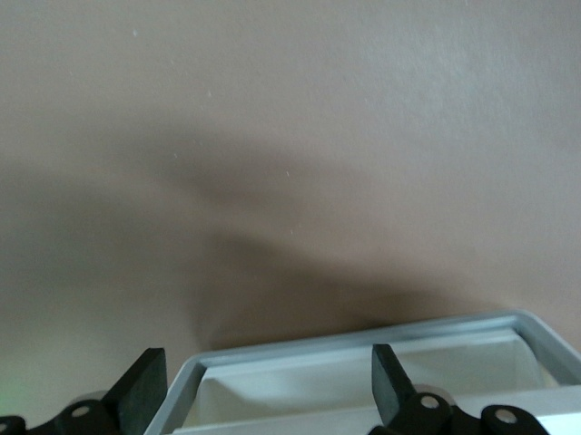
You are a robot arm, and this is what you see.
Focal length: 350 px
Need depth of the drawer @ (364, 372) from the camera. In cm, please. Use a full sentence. The drawer @ (364, 372) appears at a camera distance of 26.6 centimeters.
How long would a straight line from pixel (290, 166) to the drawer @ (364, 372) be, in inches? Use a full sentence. The drawer @ (364, 372) lies at a distance from pixel (290, 166) of about 6.5 inches.
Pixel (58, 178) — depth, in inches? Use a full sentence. Pixel (58, 178) appears at a camera distance of 10.9 inches.
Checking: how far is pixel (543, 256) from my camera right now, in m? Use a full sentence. From the viewpoint of this photo, pixel (543, 256) is 0.255 meters away.
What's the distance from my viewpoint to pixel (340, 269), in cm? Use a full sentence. From the lens, pixel (340, 269) is about 27.5 centimeters away.
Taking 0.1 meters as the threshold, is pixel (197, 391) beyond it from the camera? yes
